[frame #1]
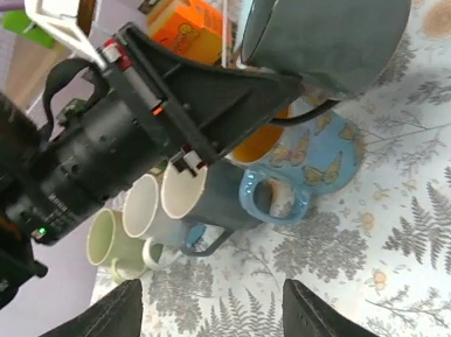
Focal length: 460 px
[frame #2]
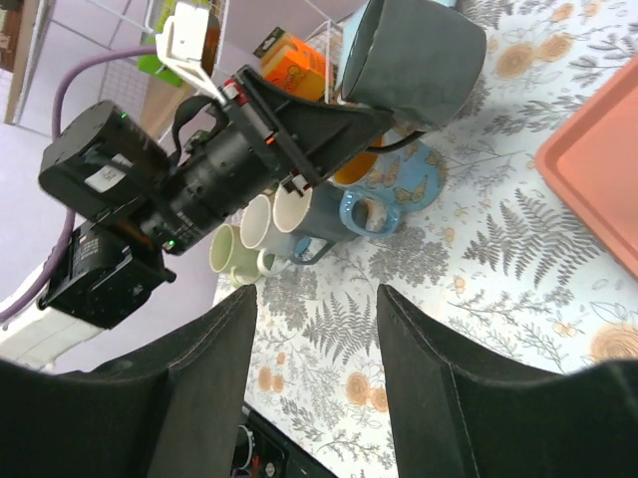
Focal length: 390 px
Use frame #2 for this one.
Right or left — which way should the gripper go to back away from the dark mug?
Left.

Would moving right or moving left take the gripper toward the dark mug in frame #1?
Right.

